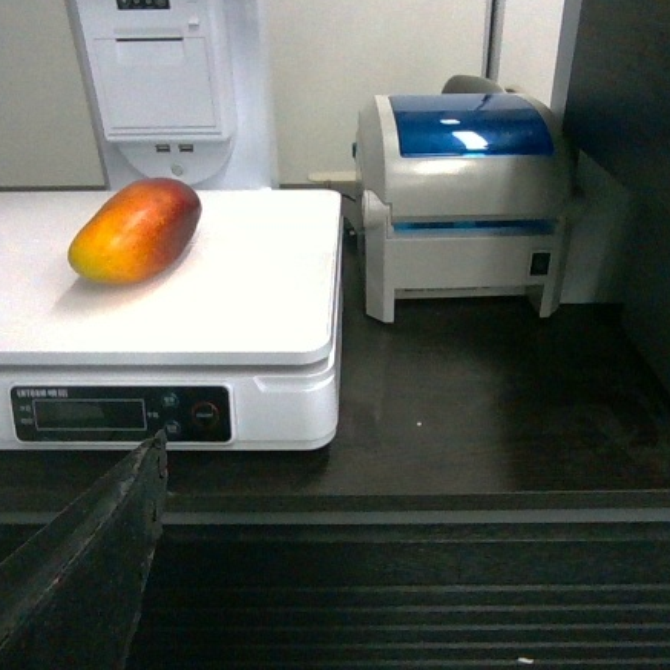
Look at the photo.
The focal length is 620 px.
hand lateral shift for the white-and-blue printer at <466, 203>	Right 74 millimetres.
camera-to-white-and-blue printer at <466, 203> distance	499 millimetres.
